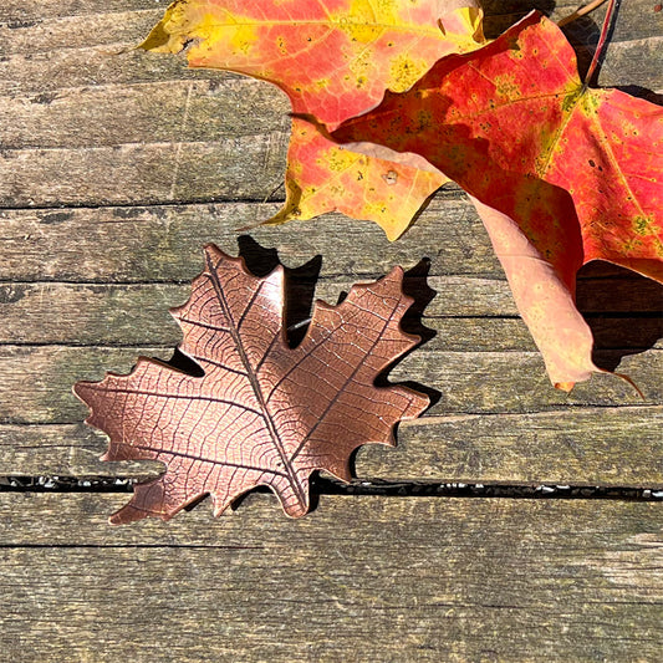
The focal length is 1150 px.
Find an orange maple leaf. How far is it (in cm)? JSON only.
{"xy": [539, 169], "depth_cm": 28.2}
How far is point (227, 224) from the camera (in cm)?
32.1
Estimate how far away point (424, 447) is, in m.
0.311
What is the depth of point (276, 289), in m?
0.303
